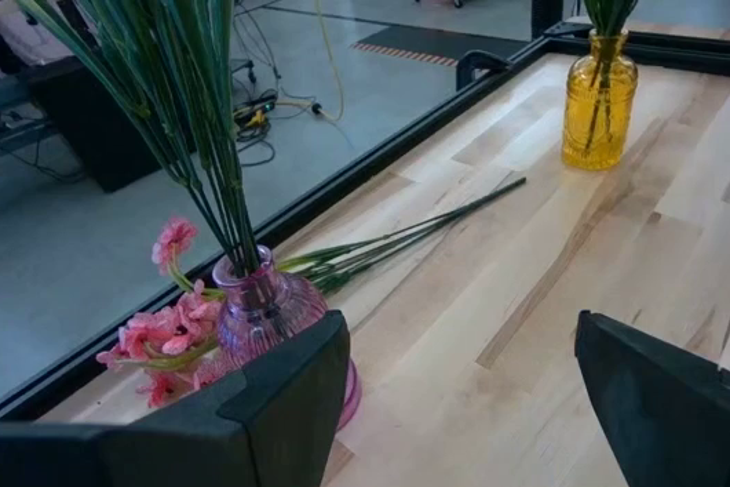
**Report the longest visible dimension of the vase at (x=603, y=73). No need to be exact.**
Approximately 0.12 metres

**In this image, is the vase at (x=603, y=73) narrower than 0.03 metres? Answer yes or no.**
No

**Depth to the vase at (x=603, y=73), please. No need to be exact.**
Approximately 0.41 metres

